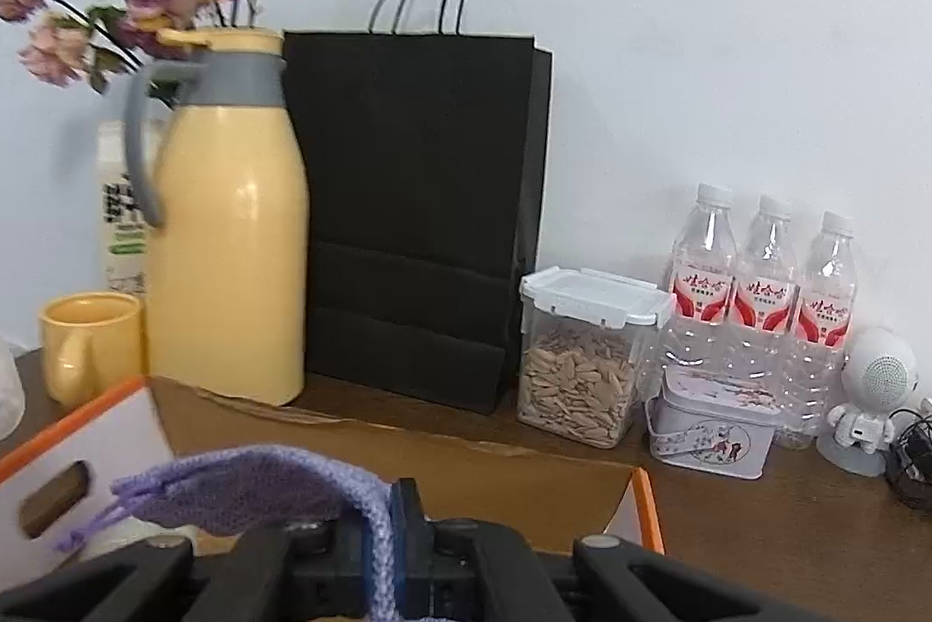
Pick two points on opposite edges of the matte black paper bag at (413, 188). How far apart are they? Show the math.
Real size ≈ 32.5 cm
Edge pixels: (406, 396), (419, 34)
Size in the image = √((419 − 406)² + (396 − 34)²) = 362 px
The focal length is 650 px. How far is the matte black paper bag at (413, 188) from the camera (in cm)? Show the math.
Distance = focal length × real size ÷ size in the image = 650 × 32.5 ÷ 362 = 58.4 cm
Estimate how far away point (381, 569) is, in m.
0.10
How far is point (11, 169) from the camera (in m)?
0.91
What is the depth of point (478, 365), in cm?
56.4
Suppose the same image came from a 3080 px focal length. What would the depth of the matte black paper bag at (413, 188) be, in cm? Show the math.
Distance = focal length × real size ÷ size in the image = 3080 × 32.5 ÷ 362 = 276.5 cm
